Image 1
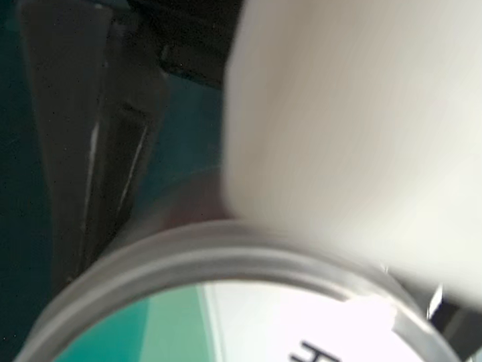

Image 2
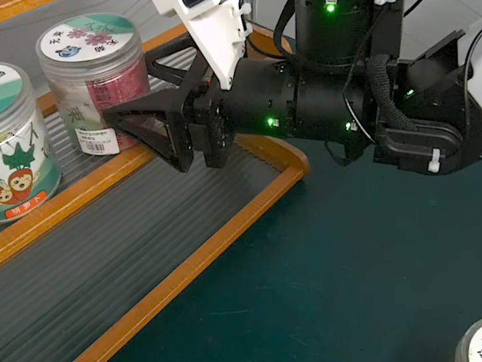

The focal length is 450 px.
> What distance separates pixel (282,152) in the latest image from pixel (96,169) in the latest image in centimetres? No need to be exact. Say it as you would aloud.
twenty-seven centimetres
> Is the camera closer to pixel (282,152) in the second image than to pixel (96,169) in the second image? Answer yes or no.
no
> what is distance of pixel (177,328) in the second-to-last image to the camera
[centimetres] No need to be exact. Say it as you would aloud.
six centimetres
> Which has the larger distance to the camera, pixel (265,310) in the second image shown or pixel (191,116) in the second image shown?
pixel (265,310) in the second image shown
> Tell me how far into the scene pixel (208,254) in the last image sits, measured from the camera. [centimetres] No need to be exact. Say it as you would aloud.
forty-nine centimetres
